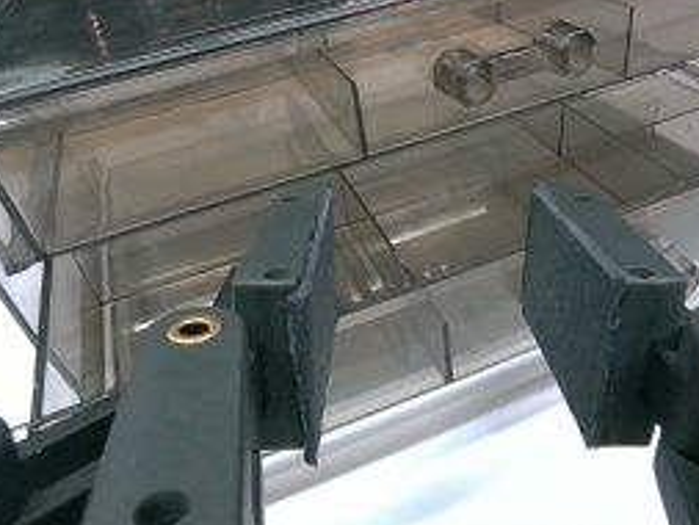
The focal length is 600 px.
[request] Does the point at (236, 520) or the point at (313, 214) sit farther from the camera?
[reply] point at (313, 214)
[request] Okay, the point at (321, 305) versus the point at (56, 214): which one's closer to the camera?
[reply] point at (321, 305)
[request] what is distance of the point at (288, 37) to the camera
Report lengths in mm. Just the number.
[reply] 118
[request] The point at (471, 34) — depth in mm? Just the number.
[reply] 129
